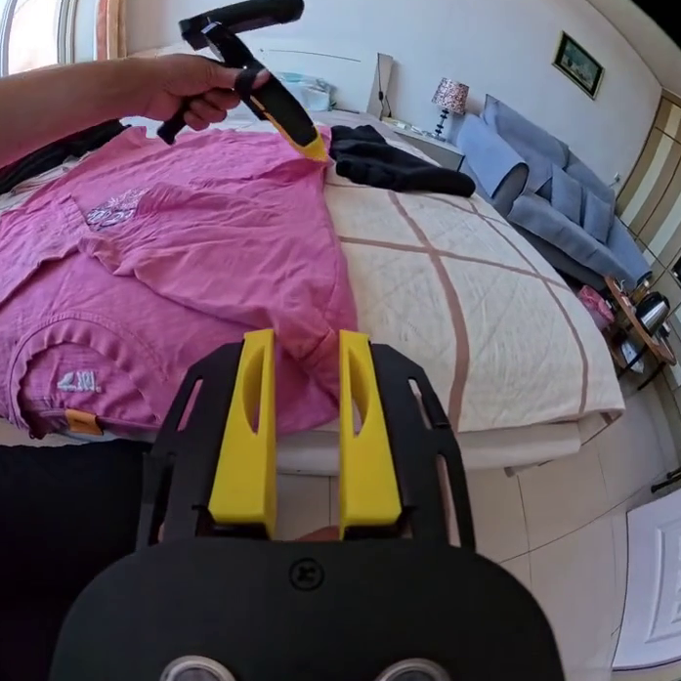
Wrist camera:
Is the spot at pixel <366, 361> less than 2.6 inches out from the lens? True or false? false
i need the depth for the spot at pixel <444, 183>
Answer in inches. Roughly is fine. 19 inches
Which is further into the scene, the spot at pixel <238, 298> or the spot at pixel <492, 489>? the spot at pixel <492, 489>
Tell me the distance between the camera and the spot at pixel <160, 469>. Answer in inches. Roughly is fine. 2 inches
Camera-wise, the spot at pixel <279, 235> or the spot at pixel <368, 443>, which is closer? the spot at pixel <368, 443>
